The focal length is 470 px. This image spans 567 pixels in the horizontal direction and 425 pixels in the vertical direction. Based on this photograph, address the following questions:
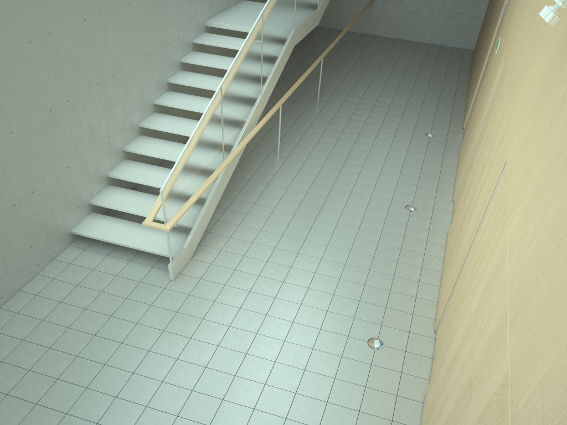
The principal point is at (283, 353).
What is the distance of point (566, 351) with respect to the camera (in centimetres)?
168

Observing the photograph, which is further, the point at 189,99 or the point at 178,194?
the point at 189,99

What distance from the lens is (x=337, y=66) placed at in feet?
38.2

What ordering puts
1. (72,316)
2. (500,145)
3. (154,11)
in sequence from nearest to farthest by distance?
1. (500,145)
2. (72,316)
3. (154,11)

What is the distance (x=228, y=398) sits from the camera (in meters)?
4.59

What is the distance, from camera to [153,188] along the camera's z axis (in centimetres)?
719

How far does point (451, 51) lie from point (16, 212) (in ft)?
42.6

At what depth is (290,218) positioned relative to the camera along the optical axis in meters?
6.83

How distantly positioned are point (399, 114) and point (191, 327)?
7.37 meters

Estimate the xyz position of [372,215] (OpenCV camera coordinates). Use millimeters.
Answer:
(1325, -2055, 7016)

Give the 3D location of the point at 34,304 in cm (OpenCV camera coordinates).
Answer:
(-282, -56, 533)

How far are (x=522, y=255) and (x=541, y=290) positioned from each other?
1.79 ft

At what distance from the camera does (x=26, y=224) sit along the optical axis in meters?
5.31

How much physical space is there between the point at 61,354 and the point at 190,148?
2.66 meters

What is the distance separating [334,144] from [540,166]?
6.49 metres

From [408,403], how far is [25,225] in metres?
4.62

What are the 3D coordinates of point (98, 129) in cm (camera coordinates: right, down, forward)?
(-238, -288, 604)

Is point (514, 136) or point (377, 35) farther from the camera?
point (377, 35)

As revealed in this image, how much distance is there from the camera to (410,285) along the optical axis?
5937 millimetres

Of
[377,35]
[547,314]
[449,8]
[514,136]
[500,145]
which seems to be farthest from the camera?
[377,35]

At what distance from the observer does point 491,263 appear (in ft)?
10.9

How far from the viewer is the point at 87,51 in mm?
5501
